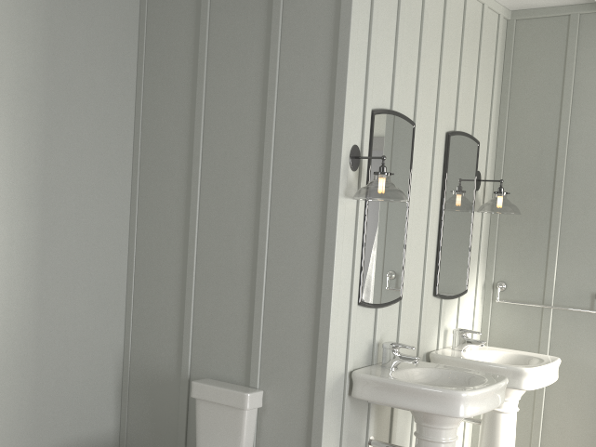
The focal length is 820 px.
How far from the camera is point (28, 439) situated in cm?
355

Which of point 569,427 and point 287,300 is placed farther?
point 569,427

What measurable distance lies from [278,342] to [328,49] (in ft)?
4.08

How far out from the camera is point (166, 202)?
154 inches

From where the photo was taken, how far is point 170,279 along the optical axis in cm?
388

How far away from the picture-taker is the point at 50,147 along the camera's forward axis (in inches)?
142

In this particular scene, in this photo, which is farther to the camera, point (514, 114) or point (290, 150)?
point (514, 114)

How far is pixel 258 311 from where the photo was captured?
358 cm

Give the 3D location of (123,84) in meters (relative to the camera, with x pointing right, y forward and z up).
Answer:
(-0.84, 3.95, 0.67)

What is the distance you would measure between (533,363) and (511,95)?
5.06 ft

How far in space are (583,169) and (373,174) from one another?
1.59 meters

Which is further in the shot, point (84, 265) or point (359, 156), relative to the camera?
point (84, 265)

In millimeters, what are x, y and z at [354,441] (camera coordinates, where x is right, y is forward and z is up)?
(254, 3649, -980)

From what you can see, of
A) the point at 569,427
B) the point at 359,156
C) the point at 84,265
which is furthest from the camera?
the point at 569,427

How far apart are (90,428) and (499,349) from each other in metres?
2.22

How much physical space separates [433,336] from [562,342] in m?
0.83

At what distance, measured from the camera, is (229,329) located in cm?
368

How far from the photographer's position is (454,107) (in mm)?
4318

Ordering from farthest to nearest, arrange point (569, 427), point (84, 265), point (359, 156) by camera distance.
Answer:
point (569, 427) > point (84, 265) > point (359, 156)

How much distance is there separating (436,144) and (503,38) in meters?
1.07

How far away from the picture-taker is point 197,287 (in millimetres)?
3792

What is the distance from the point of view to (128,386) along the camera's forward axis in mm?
4017

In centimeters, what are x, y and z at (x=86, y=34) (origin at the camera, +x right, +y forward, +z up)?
(-96, 375, 85)
